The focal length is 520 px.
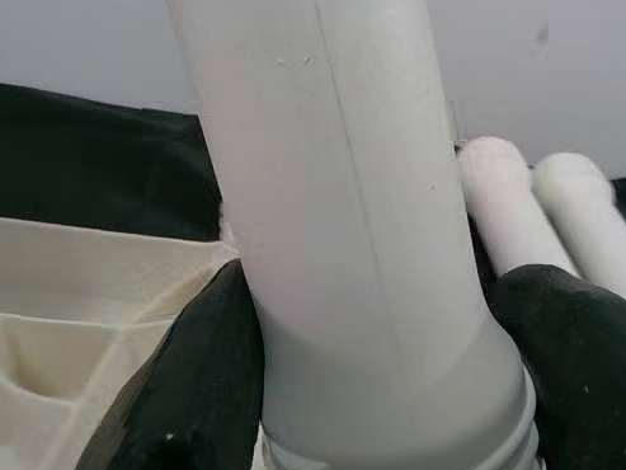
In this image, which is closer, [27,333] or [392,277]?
[392,277]

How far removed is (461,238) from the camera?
3.02 inches

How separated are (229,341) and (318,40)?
0.136 ft

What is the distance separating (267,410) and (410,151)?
0.045m

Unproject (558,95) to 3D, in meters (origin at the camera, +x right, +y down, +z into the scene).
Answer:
(0.180, -0.102, 0.366)

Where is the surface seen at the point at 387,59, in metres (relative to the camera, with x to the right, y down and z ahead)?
(0.010, -0.024, 0.068)

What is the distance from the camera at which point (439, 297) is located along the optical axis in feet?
0.244

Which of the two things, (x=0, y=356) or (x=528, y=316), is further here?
(x=0, y=356)

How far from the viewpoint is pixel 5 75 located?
0.380 metres

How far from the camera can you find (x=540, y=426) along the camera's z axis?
7.4cm

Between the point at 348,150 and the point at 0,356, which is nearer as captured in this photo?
the point at 348,150

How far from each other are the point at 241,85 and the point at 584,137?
380mm

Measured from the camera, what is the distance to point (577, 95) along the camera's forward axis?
36.5 cm

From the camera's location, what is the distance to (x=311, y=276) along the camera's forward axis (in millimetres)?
74

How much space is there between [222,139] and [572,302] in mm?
54

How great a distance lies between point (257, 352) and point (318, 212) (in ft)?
0.079

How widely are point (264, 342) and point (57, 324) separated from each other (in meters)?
0.106

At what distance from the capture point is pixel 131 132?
353 millimetres

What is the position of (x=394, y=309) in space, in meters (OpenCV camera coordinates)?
(0.012, 0.011, 0.073)

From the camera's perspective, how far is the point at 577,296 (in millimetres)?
69

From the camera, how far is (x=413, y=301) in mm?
73
